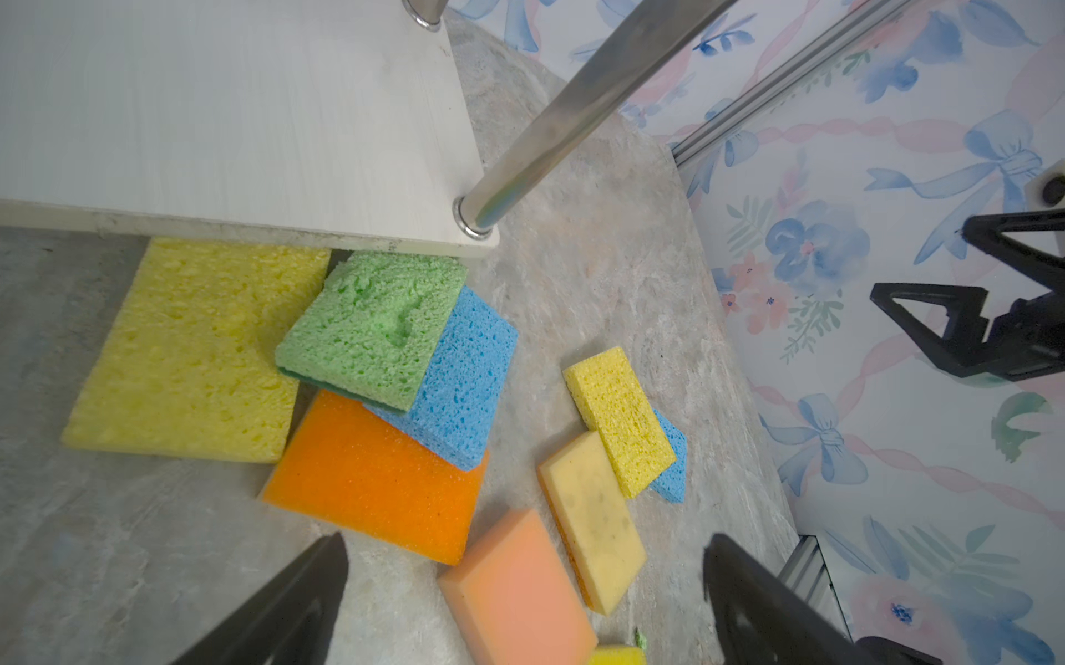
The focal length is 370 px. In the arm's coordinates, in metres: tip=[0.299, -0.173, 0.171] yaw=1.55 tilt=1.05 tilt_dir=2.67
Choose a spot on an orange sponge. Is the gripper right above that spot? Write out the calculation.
Orange sponge: at (356, 474)
Spot straight below the gripper: (344, 540)
Error right in the picture ≈ -0.006 m, after correcting for the viewing angle (in raw pixels, the point is right of the landing spot)
Error up in the picture ≈ 0.031 m
Picture right, in the arm's axes = (cos(yaw), sin(yaw)) = (cos(1.55), sin(1.55)) = (0.021, 1.000)
Picture up, in the arm's axes = (-sin(yaw), cos(yaw)) = (-1.000, 0.021)
Move = error right × picture right + error up × picture up = -0.006 × (0.021, 1.000) + 0.031 × (-1.000, 0.021) = (-0.031, -0.005) m
Target = tip + move = (0.299, -0.173) + (-0.031, -0.005) = (0.268, -0.178) m
Distance to move = √((-0.031)² + (-0.005)²) = 0.031 m
Lined up (within 0.02 m)? 0.031 ≥ 0.02, so no
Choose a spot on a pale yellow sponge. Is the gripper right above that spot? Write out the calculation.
Pale yellow sponge: at (601, 379)
Spot straight below the gripper: (344, 540)
Error right in the picture ≈ 0.206 m
Error up in the picture ≈ 0.126 m
Picture right, in the arm's axes = (cos(yaw), sin(yaw)) = (cos(1.55), sin(1.55)) = (0.021, 1.000)
Picture up, in the arm's axes = (-sin(yaw), cos(yaw)) = (-1.000, 0.021)
Move = error right × picture right + error up × picture up = 0.206 × (0.021, 1.000) + 0.126 × (-1.000, 0.021) = (-0.122, 0.209) m
Target = tip + move = (0.299, -0.173) + (-0.122, 0.209) = (0.177, 0.036) m
Distance to move = √((-0.122)² + 0.209²) = 0.242 m
Lined up (within 0.02 m)? 0.242 ≥ 0.02, so no
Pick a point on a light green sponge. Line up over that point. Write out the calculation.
Light green sponge: at (356, 347)
Spot straight below the gripper: (344, 540)
Error right in the picture ≈ -0.023 m, after correcting for the viewing angle (in raw pixels, the point is right of the landing spot)
Error up in the picture ≈ 0.088 m
Picture right, in the arm's axes = (cos(yaw), sin(yaw)) = (cos(1.55), sin(1.55)) = (0.021, 1.000)
Picture up, in the arm's axes = (-sin(yaw), cos(yaw)) = (-1.000, 0.021)
Move = error right × picture right + error up × picture up = -0.023 × (0.021, 1.000) + 0.088 × (-1.000, 0.021) = (-0.088, -0.021) m
Target = tip + move = (0.299, -0.173) + (-0.088, -0.021) = (0.211, -0.194) m
Distance to move = √((-0.088)² + (-0.021)²) = 0.090 m
Lined up already (within 0.02 m)? 0.090 ≥ 0.02, so no
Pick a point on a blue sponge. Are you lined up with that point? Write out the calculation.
Blue sponge: at (449, 417)
Spot straight below the gripper: (344, 540)
Error right in the picture ≈ 0.040 m
Error up in the picture ≈ 0.064 m
Picture right, in the arm's axes = (cos(yaw), sin(yaw)) = (cos(1.55), sin(1.55)) = (0.021, 1.000)
Picture up, in the arm's axes = (-sin(yaw), cos(yaw)) = (-1.000, 0.021)
Move = error right × picture right + error up × picture up = 0.040 × (0.021, 1.000) + 0.064 × (-1.000, 0.021) = (-0.063, 0.041) m
Target = tip + move = (0.299, -0.173) + (-0.063, 0.041) = (0.236, -0.132) m
Distance to move = √((-0.063)² + 0.041²) = 0.075 m
Lined up (within 0.02 m)? 0.075 ≥ 0.02, so no
